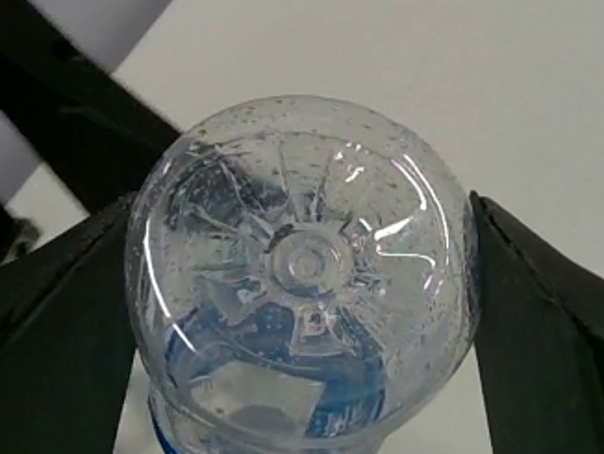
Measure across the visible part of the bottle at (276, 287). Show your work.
Actual size ≈ 6.4 cm
Edge pixels: (154, 170), (411, 416)
Size in the image = √((411 - 154)² + (416 - 170)²) = 356 px
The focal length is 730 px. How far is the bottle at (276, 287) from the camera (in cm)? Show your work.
Distance from the camera = focal length × actual size / size in the image = 730 × 6.4 / 356 = 13.1 cm
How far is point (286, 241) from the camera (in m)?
0.131
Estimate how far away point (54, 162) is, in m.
0.218
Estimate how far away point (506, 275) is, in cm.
11.2
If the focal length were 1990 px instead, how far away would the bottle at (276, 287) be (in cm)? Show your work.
Distance from the camera = focal length × actual size / size in the image = 1990 × 6.4 / 356 = 35.8 cm
